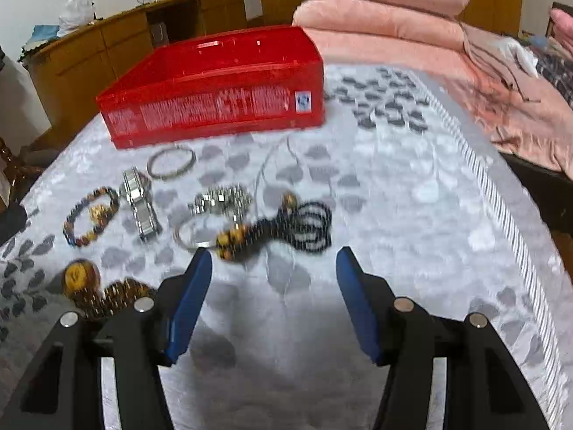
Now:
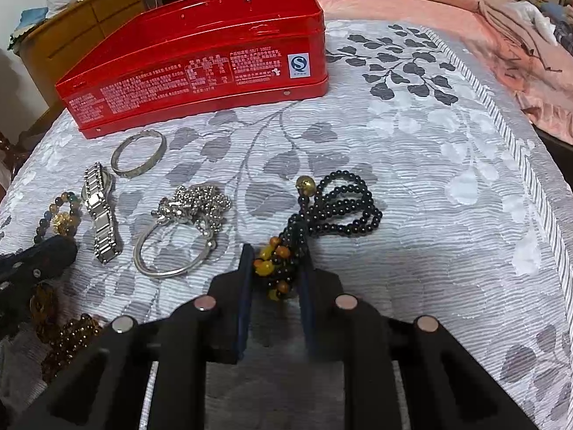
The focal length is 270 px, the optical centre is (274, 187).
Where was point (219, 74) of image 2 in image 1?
[242, 104]
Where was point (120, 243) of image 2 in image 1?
[160, 227]
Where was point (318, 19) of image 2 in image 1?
[319, 65]
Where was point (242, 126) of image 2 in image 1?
[257, 146]
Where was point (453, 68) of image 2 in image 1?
[428, 104]
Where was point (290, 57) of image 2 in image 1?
[296, 94]
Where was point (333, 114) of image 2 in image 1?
[327, 140]
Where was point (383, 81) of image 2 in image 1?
[368, 116]
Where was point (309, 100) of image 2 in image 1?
[309, 129]
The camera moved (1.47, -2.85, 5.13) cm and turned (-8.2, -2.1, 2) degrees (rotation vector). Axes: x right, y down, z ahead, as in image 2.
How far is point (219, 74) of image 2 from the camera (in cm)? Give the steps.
In image 1: (242, 104)
Lens distortion: too large to triangulate
Estimated depth ≈ 18.3 cm
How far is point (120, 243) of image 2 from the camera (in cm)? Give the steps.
In image 1: (160, 227)
Lens distortion: too large to triangulate
Estimated depth ≈ 14.2 cm
